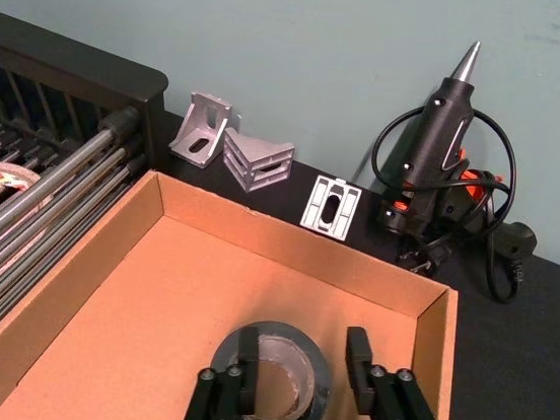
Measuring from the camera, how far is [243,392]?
0.480 ft

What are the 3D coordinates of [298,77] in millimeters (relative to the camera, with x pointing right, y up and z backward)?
(14, 100, -304)

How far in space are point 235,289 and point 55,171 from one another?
0.121 meters

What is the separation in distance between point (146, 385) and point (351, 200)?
179mm

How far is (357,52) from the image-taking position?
0.274 metres

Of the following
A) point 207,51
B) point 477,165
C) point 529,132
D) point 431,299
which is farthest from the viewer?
point 207,51

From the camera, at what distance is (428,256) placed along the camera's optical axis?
273 mm

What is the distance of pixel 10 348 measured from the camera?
0.189 m

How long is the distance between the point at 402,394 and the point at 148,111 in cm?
19.8

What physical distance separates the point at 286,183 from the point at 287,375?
15.6cm

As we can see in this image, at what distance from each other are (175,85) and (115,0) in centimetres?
7.7

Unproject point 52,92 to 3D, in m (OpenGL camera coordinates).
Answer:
(-0.152, 0.078, -0.270)

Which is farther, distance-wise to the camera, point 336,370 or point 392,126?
point 392,126

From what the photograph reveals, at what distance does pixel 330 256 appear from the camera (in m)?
0.249

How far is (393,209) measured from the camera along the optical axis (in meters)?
0.263

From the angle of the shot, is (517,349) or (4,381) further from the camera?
(517,349)

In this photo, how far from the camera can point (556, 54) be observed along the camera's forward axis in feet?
0.753

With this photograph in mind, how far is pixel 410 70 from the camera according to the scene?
26.7cm

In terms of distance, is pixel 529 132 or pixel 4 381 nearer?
pixel 4 381

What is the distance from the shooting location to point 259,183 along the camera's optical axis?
0.317m

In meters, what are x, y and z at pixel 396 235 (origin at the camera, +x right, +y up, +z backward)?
(0.088, -0.020, -0.301)

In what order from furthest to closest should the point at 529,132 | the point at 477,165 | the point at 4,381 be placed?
the point at 477,165 → the point at 529,132 → the point at 4,381

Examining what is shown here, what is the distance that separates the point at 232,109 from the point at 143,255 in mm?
151
